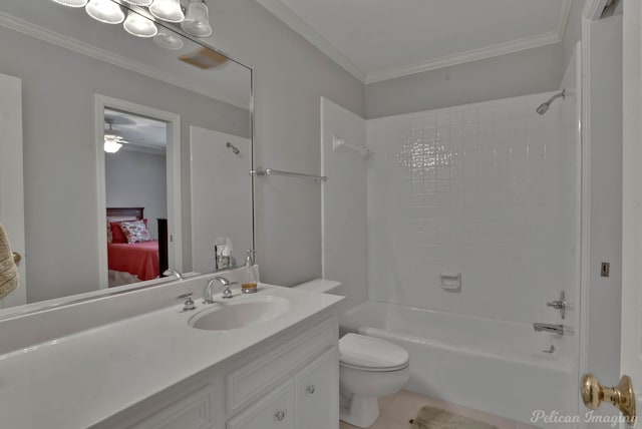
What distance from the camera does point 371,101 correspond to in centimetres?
310

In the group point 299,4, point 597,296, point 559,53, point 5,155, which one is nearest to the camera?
point 5,155

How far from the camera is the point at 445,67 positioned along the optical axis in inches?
108

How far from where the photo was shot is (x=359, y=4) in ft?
6.45

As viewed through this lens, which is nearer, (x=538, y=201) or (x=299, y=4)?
(x=299, y=4)

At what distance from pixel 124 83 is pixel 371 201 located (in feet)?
7.25

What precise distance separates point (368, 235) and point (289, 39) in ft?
5.80

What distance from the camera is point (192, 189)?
4.94ft

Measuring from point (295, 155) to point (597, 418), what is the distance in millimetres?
2019

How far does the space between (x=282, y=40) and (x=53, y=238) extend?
167cm

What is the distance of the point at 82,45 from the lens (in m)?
1.12

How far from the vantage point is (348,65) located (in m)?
2.75

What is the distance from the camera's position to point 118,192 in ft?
3.96

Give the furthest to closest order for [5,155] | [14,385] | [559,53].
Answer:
[559,53], [5,155], [14,385]

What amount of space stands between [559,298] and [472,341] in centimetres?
69

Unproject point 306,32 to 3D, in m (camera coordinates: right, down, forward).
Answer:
(-0.10, -1.25, 2.21)

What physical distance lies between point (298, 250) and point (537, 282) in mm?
1804

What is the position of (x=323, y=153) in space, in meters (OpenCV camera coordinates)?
(0.02, -0.45, 2.40)

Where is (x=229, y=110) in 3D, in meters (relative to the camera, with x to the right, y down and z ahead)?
(-0.49, -0.55, 1.70)

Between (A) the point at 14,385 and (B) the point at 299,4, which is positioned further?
(B) the point at 299,4

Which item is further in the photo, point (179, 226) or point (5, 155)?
point (179, 226)

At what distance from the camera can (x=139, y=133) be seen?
50.6 inches

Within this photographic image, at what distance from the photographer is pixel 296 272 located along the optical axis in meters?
2.15
